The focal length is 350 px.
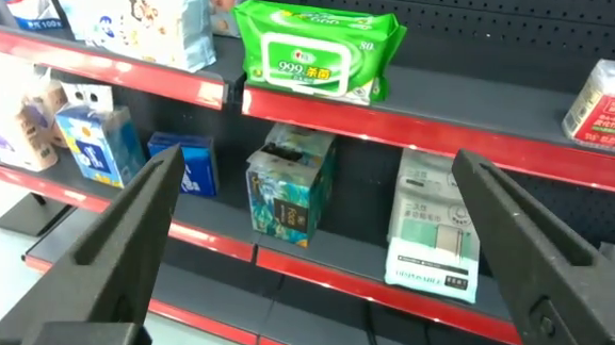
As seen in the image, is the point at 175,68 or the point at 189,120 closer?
the point at 175,68

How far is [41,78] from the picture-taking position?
78.2 centimetres

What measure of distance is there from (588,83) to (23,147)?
106.6 centimetres

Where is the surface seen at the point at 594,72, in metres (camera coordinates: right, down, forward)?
(0.328, -0.114, 0.416)

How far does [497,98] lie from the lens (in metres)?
0.50

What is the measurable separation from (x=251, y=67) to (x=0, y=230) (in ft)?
4.20

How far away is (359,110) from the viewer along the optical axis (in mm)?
469

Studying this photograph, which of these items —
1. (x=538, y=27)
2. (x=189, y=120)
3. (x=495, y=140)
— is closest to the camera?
(x=495, y=140)

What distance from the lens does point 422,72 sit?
21.71 inches

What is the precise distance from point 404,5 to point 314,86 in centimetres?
30.8

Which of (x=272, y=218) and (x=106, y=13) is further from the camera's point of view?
(x=272, y=218)

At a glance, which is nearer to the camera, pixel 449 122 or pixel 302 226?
pixel 449 122

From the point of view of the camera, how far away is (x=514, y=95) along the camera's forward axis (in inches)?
20.24

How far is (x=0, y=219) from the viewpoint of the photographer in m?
1.21

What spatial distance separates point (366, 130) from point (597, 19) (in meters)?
0.45

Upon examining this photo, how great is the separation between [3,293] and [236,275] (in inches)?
28.13

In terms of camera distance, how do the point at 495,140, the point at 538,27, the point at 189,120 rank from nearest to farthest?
1. the point at 495,140
2. the point at 538,27
3. the point at 189,120

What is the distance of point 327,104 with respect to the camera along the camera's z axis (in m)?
0.48

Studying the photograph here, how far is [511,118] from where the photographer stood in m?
0.46

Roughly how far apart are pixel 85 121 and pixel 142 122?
264mm

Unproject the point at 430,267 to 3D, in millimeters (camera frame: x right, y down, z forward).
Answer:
(238, 187, 694)

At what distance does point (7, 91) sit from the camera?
743 mm

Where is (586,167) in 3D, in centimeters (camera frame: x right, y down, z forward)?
(33.2, -0.6, 43.1)
